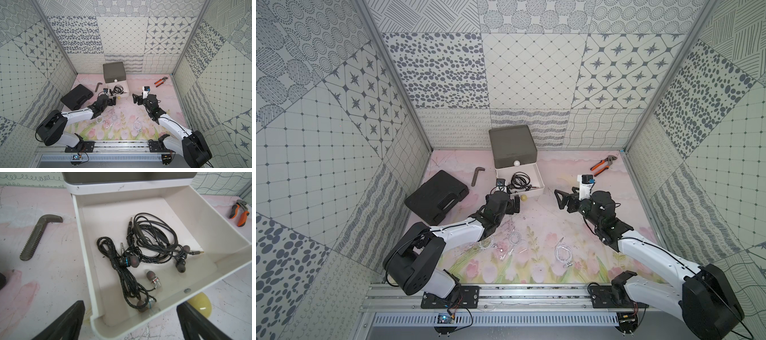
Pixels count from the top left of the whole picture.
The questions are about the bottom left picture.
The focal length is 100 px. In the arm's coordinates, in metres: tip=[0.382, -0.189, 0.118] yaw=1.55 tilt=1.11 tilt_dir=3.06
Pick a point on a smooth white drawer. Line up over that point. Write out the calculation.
Smooth white drawer: at (220, 240)
Spot straight below the gripper: (129, 307)
Offset right in the image ~ 0.139 m
Offset up in the image ~ 0.085 m
Image right, in the arm's axes = (cos(yaw), sin(yaw)) = (cos(1.55), sin(1.55)) = (0.021, 1.000)
Image up, in the arm's axes = (-sin(yaw), cos(yaw)) = (-1.000, 0.021)
Move = offset right * image right + offset up * image up = 0.139 * (0.021, 1.000) + 0.085 * (-1.000, 0.021) = (-0.082, 0.141) m
New position = tip + move = (0.382, -0.189) + (-0.082, 0.141) = (0.300, -0.048) m
Length of the move = sqrt((-0.082)**2 + 0.141**2) = 0.163 m
Already lined up (within 0.02 m)? 0.163 >= 0.02, so no
